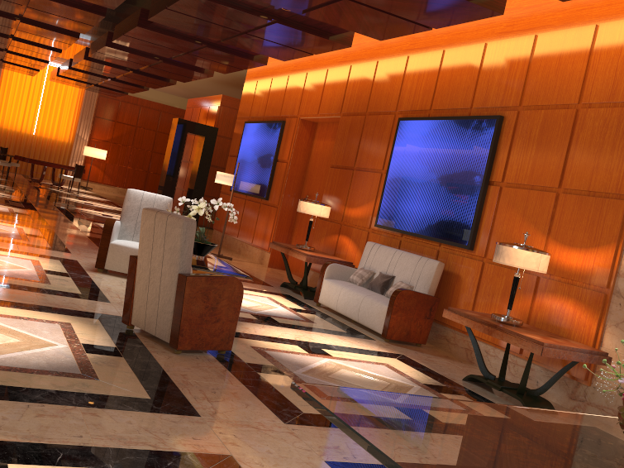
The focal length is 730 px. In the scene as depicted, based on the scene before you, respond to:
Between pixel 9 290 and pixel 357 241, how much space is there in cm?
514

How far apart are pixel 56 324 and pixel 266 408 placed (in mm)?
1827

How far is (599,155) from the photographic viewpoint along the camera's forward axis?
6.58 m

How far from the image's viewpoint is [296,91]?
1288 centimetres

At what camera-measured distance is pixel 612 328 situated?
620 centimetres

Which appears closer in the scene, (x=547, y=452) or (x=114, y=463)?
(x=547, y=452)

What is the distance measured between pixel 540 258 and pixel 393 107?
4.20m

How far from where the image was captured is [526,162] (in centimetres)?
738

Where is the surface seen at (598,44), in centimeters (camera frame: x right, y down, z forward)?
(262, -174, 681)

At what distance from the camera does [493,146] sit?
7795 millimetres

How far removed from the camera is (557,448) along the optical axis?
6.67 feet

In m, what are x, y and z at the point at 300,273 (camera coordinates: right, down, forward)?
(-0.20, 0.66, 12.29)

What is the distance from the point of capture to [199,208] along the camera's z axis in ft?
23.1

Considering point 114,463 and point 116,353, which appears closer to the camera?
point 114,463

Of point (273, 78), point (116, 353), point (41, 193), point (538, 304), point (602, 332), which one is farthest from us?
point (41, 193)

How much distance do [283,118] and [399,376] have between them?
7.84 meters

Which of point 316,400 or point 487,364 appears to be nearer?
point 316,400

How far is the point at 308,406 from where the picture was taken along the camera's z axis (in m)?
4.63

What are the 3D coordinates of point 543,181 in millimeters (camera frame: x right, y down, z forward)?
(2215, -505, 7127)

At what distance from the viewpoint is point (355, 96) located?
10.9 m

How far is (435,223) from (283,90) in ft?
19.2

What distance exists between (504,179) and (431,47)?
250 centimetres

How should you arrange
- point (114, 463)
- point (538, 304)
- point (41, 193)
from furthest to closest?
point (41, 193) → point (538, 304) → point (114, 463)
